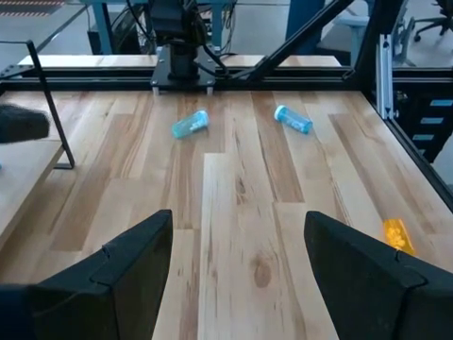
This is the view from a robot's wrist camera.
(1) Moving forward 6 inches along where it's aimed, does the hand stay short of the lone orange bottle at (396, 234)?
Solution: yes
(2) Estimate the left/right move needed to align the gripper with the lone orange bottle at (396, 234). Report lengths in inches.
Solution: Approximately 7.5 inches right.
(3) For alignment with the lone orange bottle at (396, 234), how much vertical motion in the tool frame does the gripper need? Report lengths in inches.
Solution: It's 4.9 inches down.
